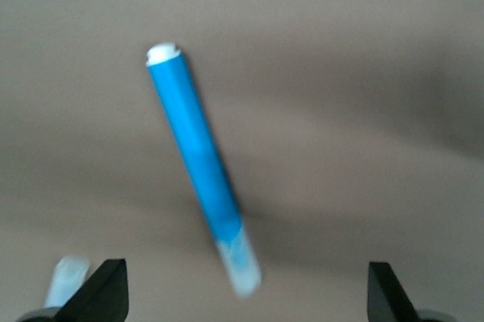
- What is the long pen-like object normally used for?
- writing or drawing
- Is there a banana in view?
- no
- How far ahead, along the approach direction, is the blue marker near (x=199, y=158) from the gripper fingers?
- About 3.3 cm.
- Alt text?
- A blurry blue marker with pale ends lies on a grey-brown surface in front of dark gripper fingers.
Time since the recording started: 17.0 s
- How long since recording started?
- 17.0 s
